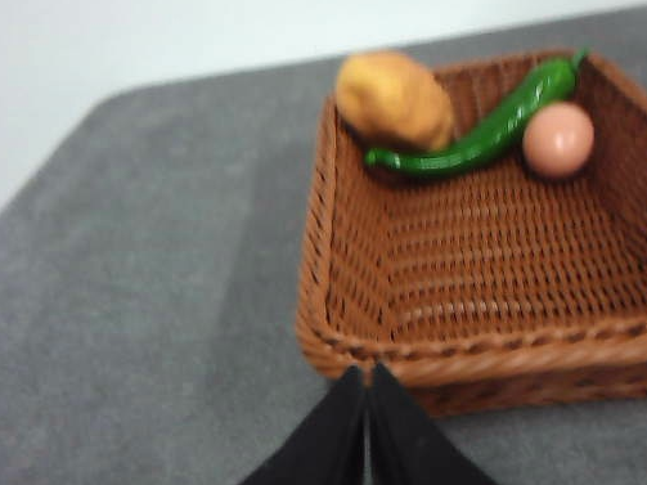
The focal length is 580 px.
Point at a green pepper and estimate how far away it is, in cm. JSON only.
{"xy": [486, 130], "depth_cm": 38.8}
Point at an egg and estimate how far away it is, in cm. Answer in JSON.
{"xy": [557, 139], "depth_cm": 35.1}
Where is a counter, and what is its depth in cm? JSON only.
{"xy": [140, 319], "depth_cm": 33.6}
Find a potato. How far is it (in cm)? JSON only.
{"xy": [395, 100], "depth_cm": 35.4}
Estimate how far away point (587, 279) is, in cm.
29.8
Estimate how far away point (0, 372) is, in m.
0.315
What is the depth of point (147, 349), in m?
0.314
